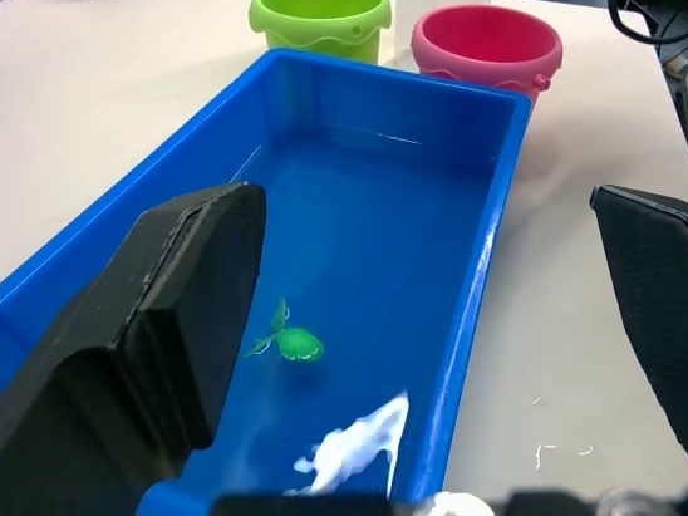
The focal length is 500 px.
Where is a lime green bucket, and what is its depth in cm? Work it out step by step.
Location: (335, 20)
Endpoints: (251, 2), (389, 24)
Size in the image = √((389 − 251)² + (24 − 2)²) = 140 px
Actual size ≈ 11.1 cm
Depth = focal length × actual size / size in the image = 500 × 11.1 / 140 = 39.6 cm
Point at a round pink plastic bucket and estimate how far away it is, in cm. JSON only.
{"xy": [500, 48], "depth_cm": 41.5}
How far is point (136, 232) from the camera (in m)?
0.07
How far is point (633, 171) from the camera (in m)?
0.40
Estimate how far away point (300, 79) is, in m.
0.36
